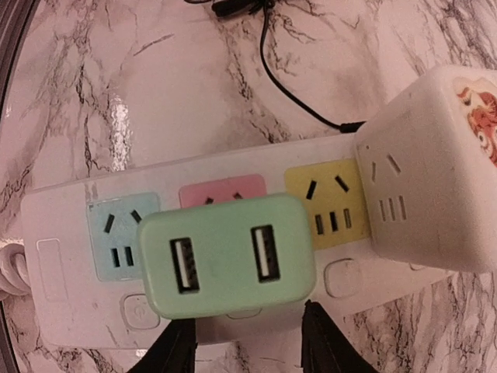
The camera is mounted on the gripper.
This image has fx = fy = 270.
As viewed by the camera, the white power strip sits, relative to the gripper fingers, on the left.
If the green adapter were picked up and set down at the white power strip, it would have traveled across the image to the left.
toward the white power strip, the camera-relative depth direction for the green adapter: farther
